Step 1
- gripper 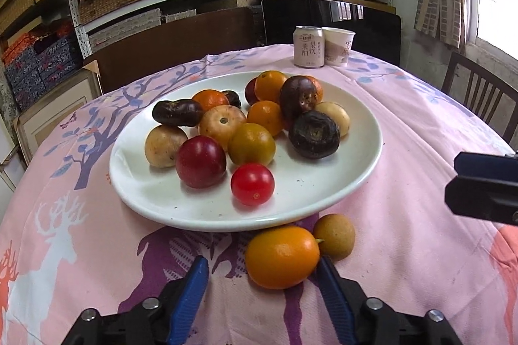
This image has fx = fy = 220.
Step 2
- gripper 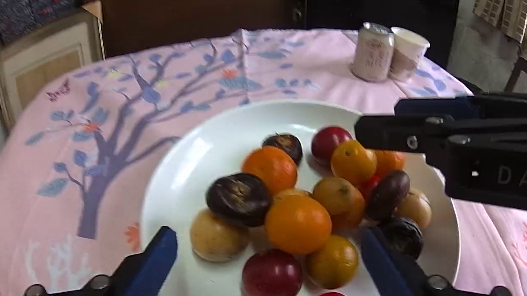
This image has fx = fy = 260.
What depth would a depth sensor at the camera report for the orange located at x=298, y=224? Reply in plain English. That's 0.140 m.
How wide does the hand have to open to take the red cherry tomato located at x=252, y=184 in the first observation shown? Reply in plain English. Maybe 0.029 m.
